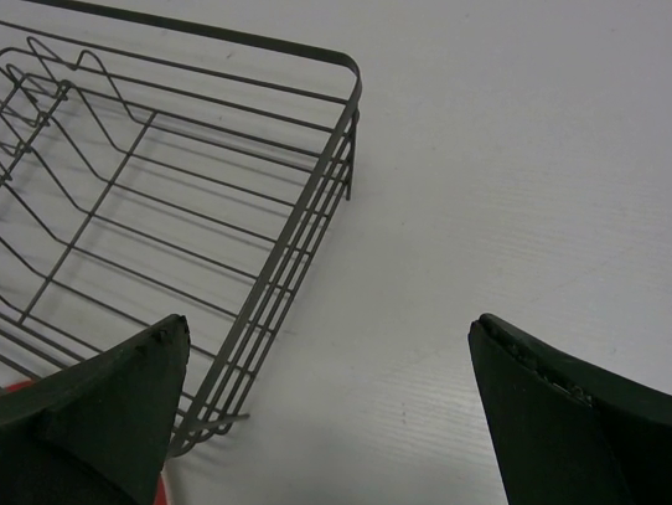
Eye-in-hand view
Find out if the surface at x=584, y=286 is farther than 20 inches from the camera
no
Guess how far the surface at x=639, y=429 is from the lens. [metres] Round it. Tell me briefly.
Relative to the camera, the surface at x=639, y=429 sits at a depth of 0.07 metres.
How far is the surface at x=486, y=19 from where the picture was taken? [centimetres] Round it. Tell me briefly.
The depth of the surface at x=486, y=19 is 41 centimetres.
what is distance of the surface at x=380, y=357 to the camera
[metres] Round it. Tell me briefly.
The surface at x=380, y=357 has a depth from the camera of 0.32 metres.
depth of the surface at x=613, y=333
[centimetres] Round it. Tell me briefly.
Along the camera's viewing axis, the surface at x=613, y=333 is 30 centimetres out.
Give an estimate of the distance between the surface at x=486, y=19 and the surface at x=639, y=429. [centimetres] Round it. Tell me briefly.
The straight-line distance between the surface at x=486, y=19 and the surface at x=639, y=429 is 42 centimetres.
